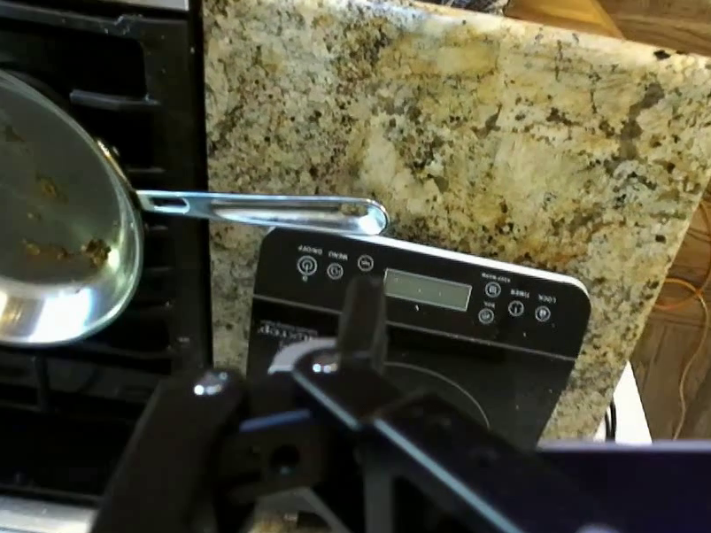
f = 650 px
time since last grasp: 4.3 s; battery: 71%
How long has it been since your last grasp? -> 4.3 s
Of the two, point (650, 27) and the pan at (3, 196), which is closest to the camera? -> the pan at (3, 196)
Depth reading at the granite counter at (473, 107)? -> approx. 513 mm
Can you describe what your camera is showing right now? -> I see a metal pan on a black stove beside a speckled stone counter, with a portable black cooktop on the counter and a dark gripper in the foreground.
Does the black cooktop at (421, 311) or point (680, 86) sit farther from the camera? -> the black cooktop at (421, 311)
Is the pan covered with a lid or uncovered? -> Uncovered
